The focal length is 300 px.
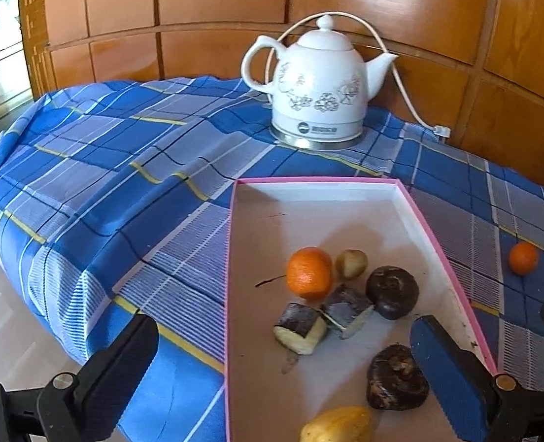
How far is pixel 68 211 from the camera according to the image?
32.5cm

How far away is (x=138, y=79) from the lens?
800 mm

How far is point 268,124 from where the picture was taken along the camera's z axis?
0.496 meters

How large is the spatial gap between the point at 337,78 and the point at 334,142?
0.099 m

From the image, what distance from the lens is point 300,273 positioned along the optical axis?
0.729 ft

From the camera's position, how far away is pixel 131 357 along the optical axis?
3.24 inches

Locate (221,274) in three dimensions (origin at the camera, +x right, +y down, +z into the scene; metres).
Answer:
(-0.044, 0.047, 0.262)

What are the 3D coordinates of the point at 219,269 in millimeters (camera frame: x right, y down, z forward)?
(-47, 43, 265)

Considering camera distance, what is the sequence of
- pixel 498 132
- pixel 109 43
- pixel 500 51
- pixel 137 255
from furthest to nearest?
pixel 109 43, pixel 498 132, pixel 500 51, pixel 137 255

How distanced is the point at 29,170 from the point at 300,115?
1.583 ft

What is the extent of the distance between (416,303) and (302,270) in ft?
0.362

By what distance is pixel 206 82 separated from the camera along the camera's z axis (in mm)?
680

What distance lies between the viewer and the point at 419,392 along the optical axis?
0.157 metres

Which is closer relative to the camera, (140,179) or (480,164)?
(140,179)

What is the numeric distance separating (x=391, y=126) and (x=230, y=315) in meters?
0.484

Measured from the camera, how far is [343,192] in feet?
1.093

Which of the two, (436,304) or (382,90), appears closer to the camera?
(436,304)

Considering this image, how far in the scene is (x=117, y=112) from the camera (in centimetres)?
58.1

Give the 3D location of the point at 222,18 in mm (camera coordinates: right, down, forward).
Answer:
(-118, -466, 581)

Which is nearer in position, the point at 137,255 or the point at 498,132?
the point at 137,255

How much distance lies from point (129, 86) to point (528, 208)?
94.0cm

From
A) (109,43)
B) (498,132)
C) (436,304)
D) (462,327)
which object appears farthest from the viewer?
(109,43)

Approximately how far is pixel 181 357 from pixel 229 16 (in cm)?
67.4
